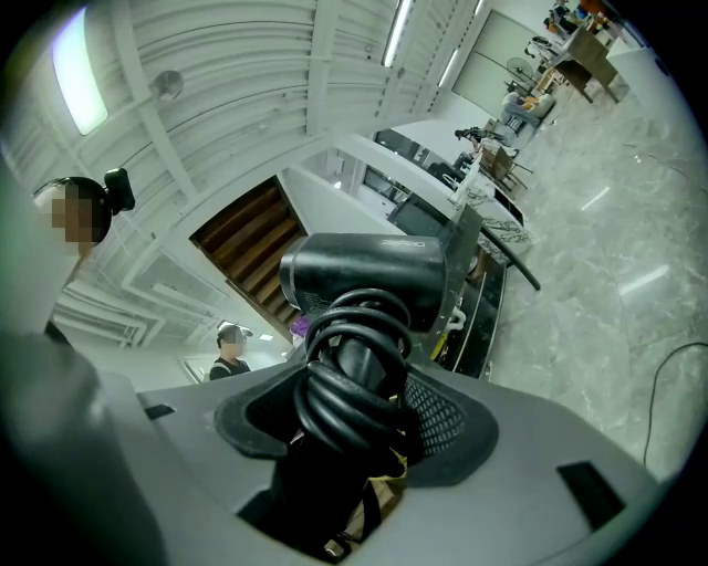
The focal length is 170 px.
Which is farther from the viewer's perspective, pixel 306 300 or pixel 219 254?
pixel 219 254

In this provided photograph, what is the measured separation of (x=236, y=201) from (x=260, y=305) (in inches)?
57.52

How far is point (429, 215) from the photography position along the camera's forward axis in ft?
6.29

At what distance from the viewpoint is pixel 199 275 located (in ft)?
5.24

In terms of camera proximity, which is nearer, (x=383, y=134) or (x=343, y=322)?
(x=343, y=322)

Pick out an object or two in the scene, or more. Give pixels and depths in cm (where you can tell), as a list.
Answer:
- barrel (371, 271): 10.6 cm
- black cord (352, 380)

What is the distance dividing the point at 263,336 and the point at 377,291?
18.623 feet

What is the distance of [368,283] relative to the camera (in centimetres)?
10.7

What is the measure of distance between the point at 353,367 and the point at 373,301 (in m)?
0.04

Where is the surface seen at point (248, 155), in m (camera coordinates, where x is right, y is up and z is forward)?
(-1.089, 1.319, 1.322)

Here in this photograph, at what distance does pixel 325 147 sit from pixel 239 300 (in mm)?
2858

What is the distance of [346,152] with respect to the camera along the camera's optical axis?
6.609 feet

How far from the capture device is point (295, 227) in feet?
7.66

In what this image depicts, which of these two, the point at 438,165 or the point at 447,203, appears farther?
the point at 438,165

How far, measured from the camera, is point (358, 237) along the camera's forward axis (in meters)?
0.12

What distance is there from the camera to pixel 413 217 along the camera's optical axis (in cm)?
181.7

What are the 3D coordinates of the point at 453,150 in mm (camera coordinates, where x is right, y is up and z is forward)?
(2588, 3381, 3265)

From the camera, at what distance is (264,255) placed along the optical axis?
7.031ft
